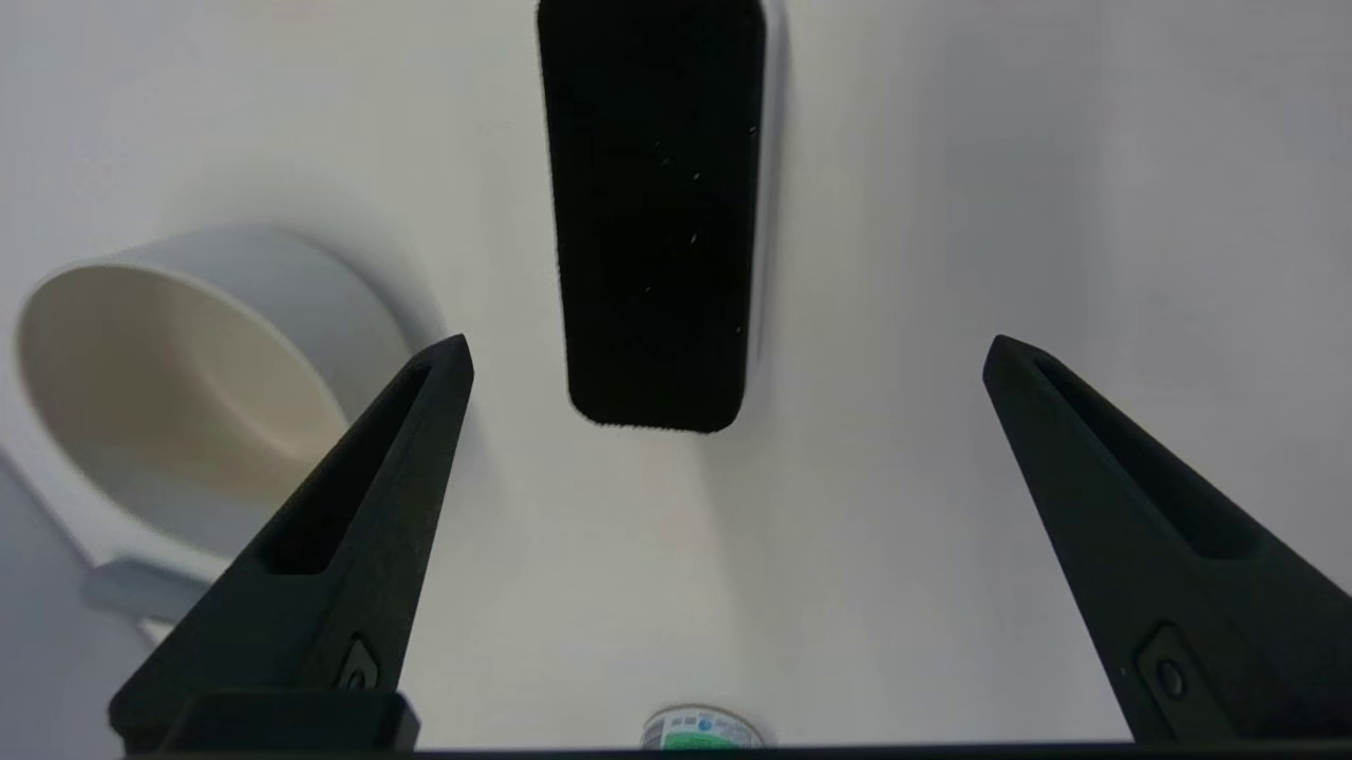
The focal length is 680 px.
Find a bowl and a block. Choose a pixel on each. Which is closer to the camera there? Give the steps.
Bowl: pixel (180, 392), depth ≈ 26.1 cm
Block: pixel (655, 210), depth ≈ 21.3 cm
Depths: 21.3 < 26.1
Answer: block
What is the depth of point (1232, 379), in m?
0.228
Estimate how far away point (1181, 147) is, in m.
0.197
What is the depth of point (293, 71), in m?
0.229
